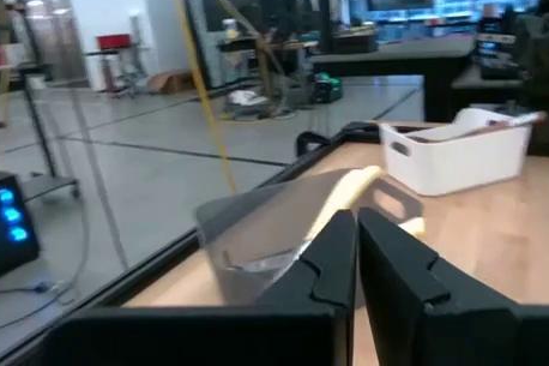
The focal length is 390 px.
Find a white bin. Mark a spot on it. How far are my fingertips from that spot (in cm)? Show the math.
Where the fingertips would meet: pixel (350, 221), depth ≈ 11.0 cm
White bin: pixel (440, 168), depth ≈ 53.1 cm
Ahead = object depth - fingertip depth = 53.1 - 11.0 = 42.1 cm
Right of the fingertips ≈ 16.2 cm
Down from the fingertips ≈ 0.1 cm
Distance = sqrt(ahead^2 + right^2 + down^2) = sqrt(42.1^2 + 16.2^2 + 0.1^2) = 45.1 cm
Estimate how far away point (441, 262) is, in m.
0.072
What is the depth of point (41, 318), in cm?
165.3
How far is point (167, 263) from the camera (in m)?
0.428
